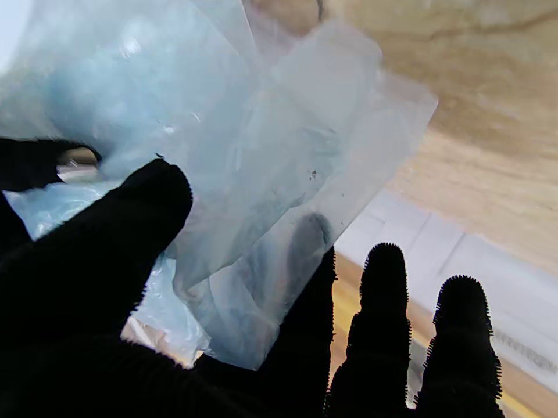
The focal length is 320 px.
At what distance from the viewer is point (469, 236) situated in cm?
41.5

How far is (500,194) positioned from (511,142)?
82mm

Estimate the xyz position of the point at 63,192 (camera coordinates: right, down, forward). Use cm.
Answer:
(-9.1, -0.7, 13.7)

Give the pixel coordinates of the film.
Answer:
(229, 152)

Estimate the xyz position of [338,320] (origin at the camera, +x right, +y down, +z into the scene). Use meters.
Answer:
(0.087, 0.163, 0.456)

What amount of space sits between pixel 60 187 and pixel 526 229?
350 millimetres

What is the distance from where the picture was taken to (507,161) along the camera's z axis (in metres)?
0.20

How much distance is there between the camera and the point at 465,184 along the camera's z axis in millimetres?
280

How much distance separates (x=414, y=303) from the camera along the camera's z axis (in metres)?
0.42

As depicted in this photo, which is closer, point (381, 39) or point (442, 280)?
point (381, 39)

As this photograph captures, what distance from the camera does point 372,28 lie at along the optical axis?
0.17m

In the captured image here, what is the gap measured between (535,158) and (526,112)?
4.4cm

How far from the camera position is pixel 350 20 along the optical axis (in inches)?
7.02

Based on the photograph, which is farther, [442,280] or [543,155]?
[442,280]

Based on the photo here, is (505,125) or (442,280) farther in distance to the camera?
(442,280)

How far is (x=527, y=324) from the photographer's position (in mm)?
359

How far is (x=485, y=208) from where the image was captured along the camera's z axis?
0.30 meters

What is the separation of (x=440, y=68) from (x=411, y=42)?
21 millimetres
